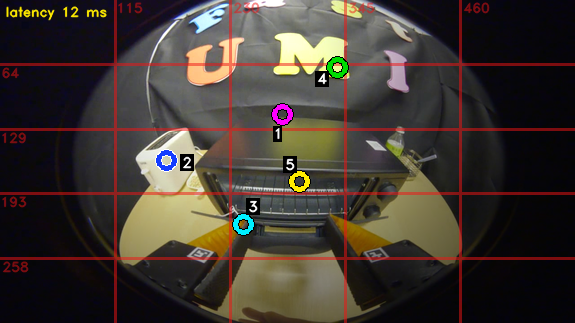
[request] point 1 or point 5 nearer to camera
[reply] Point 5, it seems.
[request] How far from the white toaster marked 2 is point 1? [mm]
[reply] Best guess: 499mm.
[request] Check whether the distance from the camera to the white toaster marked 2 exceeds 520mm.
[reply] No.
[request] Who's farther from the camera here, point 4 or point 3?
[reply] The more distant is point 4.
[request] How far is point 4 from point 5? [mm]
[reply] About 601mm, straight-line.
